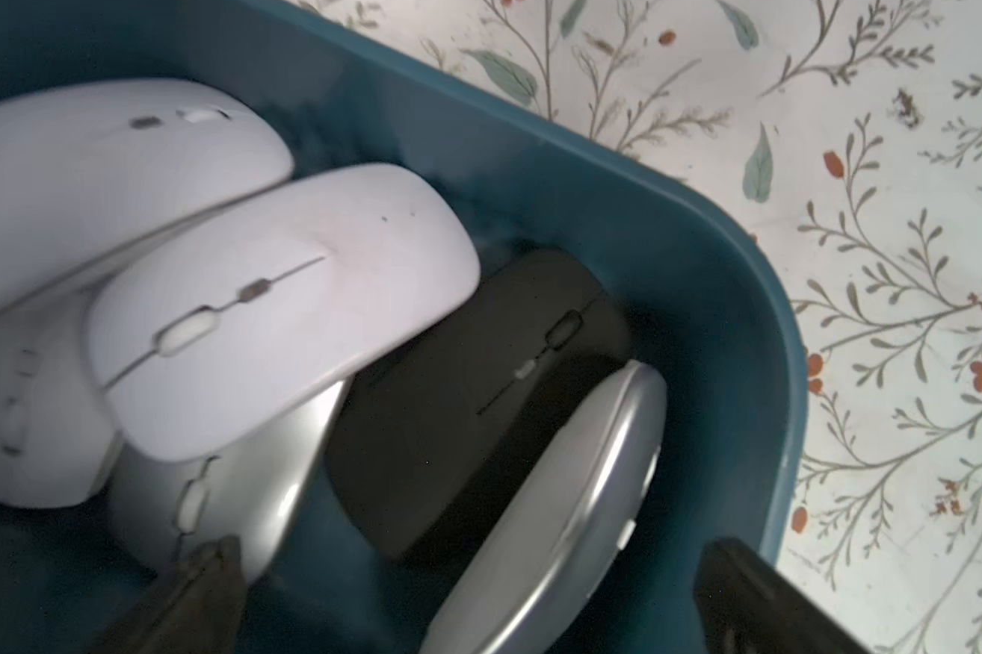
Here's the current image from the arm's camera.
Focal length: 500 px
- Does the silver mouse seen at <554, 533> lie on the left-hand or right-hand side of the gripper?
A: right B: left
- A: right
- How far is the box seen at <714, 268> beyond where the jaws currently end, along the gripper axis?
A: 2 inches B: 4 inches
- A: 2 inches
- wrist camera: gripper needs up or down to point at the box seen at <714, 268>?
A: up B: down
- A: up
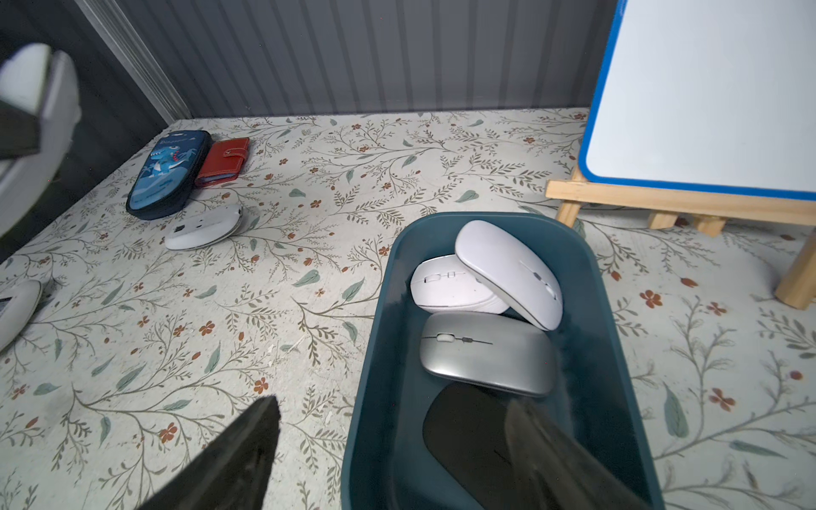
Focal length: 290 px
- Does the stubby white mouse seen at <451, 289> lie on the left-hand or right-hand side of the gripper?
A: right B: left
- A: right
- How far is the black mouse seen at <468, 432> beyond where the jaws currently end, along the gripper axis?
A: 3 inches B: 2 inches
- A: 3 inches
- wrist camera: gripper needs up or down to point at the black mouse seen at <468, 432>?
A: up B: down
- B: down
